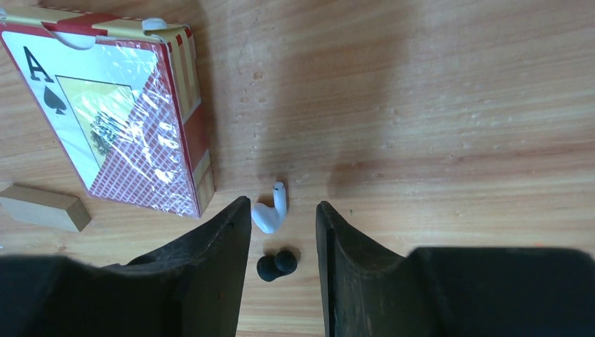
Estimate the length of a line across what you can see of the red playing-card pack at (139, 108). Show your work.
Actual span: about 6.8 cm
Edges: (48, 121), (200, 100)
Apparent span = sqrt((200 - 48)^2 + (121 - 100)^2) = 153 px
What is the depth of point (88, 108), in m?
0.122
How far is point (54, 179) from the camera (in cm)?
19.3
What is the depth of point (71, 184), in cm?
19.3
